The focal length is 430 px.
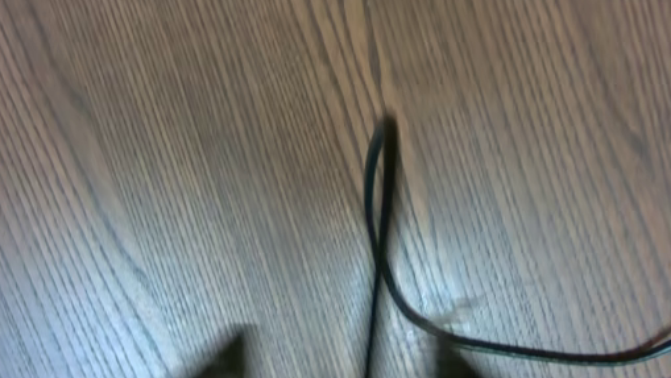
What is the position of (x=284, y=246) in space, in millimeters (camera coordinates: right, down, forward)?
(-28, 32, 237)

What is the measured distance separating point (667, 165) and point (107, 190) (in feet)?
1.01

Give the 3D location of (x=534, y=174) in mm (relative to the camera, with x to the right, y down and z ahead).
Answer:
(108, -8, 228)

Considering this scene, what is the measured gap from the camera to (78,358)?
24.8 centimetres

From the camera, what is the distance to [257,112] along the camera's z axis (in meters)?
0.23

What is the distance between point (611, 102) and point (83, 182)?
0.954ft

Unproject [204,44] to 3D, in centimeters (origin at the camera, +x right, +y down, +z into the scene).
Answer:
(-6.9, -7.7, 22.9)

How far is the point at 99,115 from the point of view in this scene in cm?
23.5

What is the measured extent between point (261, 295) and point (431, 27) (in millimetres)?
172

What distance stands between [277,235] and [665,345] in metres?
0.23

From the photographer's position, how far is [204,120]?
23.3 cm

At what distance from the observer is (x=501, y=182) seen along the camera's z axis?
229mm

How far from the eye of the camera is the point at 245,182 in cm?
23.5

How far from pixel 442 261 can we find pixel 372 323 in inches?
2.05

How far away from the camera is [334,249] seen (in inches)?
9.28

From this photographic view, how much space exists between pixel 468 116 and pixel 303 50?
0.09m

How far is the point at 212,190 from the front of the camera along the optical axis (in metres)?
0.24

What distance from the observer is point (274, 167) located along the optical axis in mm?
233
